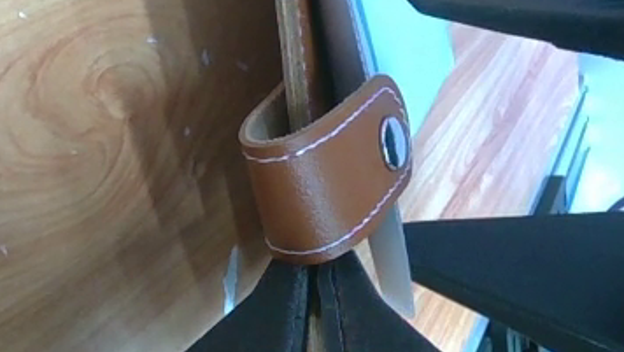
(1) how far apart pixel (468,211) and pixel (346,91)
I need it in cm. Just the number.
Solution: 21.3
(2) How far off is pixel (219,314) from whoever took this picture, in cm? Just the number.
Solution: 16.0
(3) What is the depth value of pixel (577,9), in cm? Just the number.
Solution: 14.0
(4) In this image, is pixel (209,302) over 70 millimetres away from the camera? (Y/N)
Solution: Y
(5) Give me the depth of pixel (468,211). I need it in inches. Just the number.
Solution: 13.2
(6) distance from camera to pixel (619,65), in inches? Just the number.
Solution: 27.5
